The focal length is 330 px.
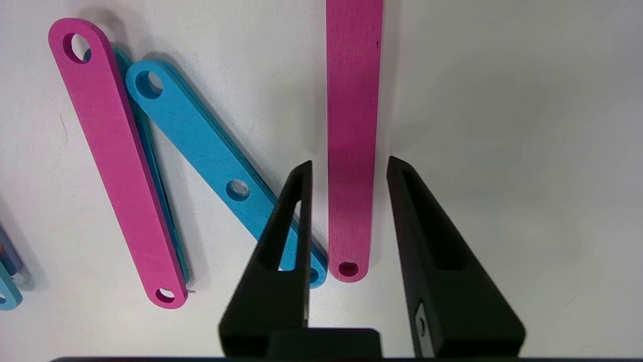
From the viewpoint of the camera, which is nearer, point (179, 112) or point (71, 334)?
point (179, 112)

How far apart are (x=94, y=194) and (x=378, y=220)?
0.129 meters

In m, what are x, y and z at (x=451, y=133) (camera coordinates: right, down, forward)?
(0.048, -0.019, 0.123)

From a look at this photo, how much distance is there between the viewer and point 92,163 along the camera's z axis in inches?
5.57

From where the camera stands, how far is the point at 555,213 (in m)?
0.134

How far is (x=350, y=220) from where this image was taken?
133 millimetres

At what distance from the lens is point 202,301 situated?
173 mm

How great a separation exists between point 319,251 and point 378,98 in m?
0.073

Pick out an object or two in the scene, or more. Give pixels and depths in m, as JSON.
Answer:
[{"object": "light-blue diagonal", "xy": [201, 146], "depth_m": 0.127}, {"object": "pink bar", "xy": [116, 161], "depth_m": 0.128}]

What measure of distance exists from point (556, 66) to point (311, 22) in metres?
0.085

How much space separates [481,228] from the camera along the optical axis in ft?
0.459

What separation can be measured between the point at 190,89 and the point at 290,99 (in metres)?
0.038

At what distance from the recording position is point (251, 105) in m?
0.125

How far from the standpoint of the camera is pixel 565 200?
131 mm

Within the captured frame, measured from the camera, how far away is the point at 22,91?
130mm

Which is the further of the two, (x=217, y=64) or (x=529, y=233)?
(x=529, y=233)

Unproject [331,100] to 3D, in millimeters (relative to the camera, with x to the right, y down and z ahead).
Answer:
(3, -29, 113)
